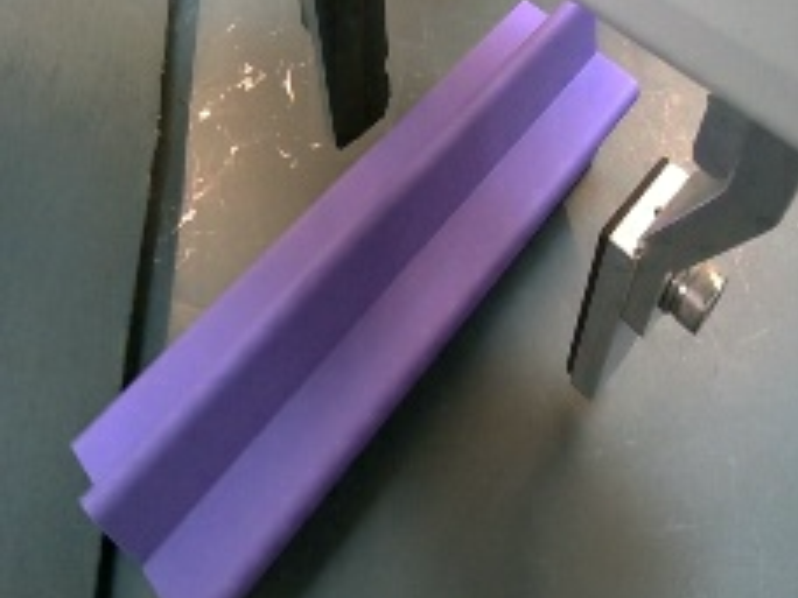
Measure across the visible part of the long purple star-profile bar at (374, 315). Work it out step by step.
True span ≈ 4.1 cm
Endpoints: (291, 231), (424, 365)
Span in the image = √((424 - 291)² + (365 - 231)²) = 189 px
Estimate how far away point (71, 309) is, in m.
0.134
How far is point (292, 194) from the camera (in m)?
0.173
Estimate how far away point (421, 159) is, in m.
0.124
